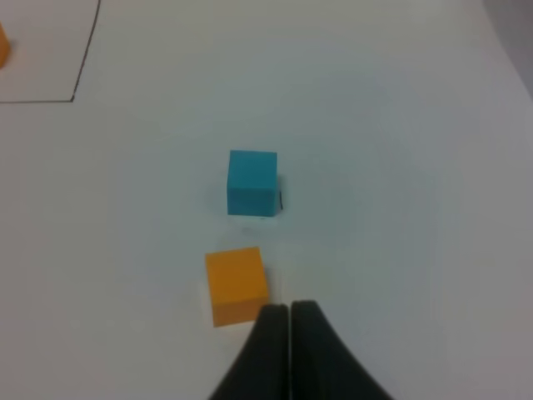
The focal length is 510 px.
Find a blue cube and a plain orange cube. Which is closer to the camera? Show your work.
Blue cube: pixel (252, 174), depth ≈ 41.9 cm
Plain orange cube: pixel (236, 271), depth ≈ 36.7 cm
Depths: 36.7 < 41.9
Answer: plain orange cube
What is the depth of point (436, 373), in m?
0.371
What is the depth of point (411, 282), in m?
0.414
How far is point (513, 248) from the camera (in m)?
0.439
